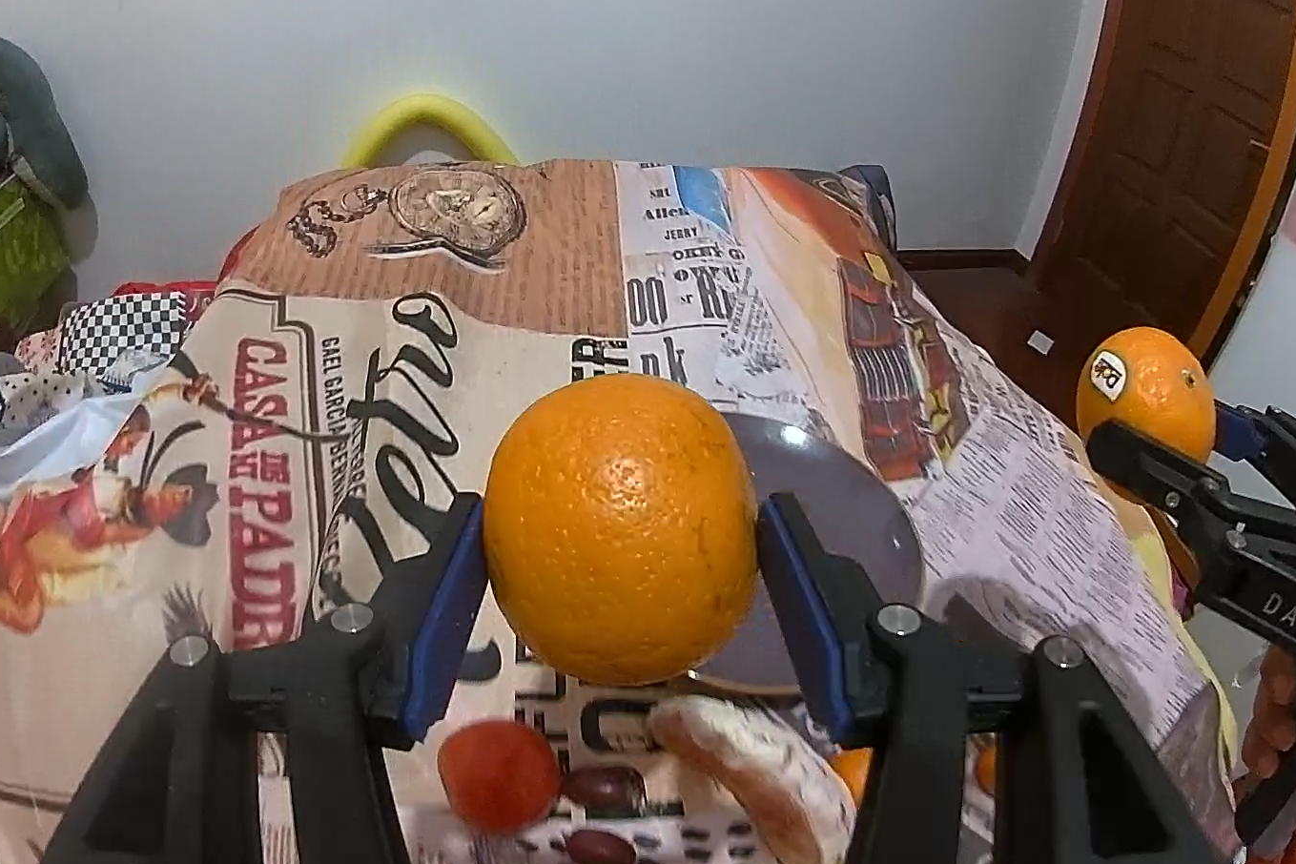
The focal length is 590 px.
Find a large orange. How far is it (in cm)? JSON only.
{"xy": [619, 499], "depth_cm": 9.9}
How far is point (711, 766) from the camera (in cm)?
19.1
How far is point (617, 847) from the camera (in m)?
0.163
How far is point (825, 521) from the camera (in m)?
0.314
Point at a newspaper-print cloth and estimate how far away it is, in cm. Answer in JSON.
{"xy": [391, 318], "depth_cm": 39.0}
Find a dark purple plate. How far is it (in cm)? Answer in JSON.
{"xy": [857, 516], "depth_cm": 31.4}
